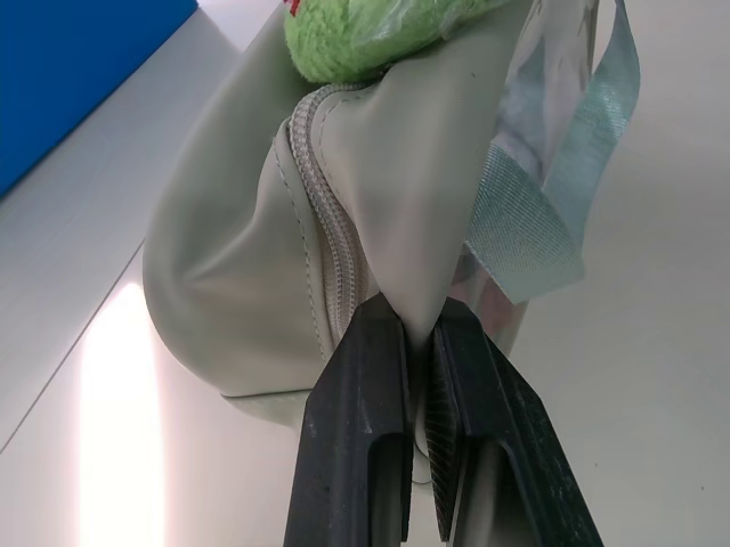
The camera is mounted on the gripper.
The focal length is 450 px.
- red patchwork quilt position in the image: Not in frame
